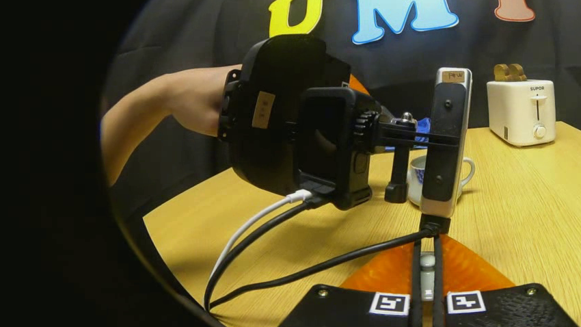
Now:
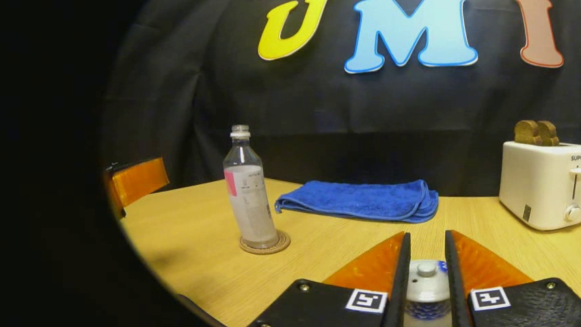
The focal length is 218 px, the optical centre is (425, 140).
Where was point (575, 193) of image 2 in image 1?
[539, 115]
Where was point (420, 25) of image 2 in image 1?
[408, 0]
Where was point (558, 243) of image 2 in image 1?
[531, 156]
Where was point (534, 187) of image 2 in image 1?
[508, 112]
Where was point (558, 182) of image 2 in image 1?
[524, 108]
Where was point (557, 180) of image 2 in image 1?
[523, 106]
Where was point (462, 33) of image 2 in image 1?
[444, 2]
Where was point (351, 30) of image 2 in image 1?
[351, 10]
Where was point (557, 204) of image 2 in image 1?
[527, 125]
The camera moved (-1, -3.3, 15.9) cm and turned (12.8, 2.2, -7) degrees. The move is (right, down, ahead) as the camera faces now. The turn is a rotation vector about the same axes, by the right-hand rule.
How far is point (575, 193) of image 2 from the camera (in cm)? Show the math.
Same point in image 1: (539, 115)
Lens distortion: too large to triangulate
Depth ≈ 28.9 cm
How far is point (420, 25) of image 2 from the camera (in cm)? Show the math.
Same point in image 1: (408, 0)
Lens distortion: too large to triangulate
Depth ≈ 52.2 cm
